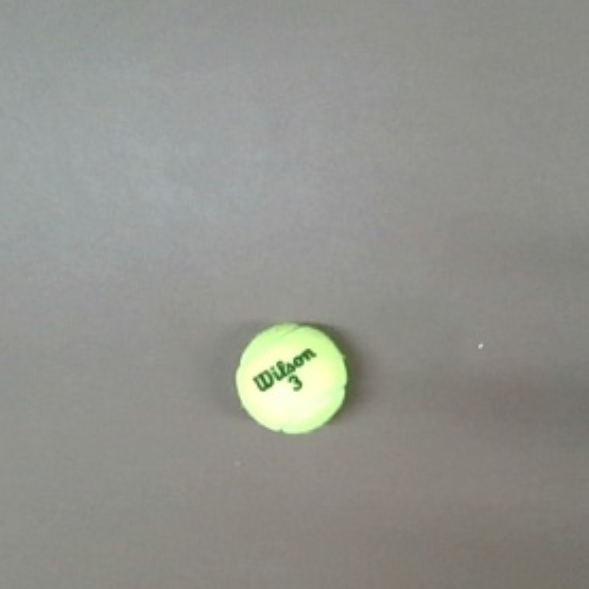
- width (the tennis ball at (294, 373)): 7 cm
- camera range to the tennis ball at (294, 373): 49 cm
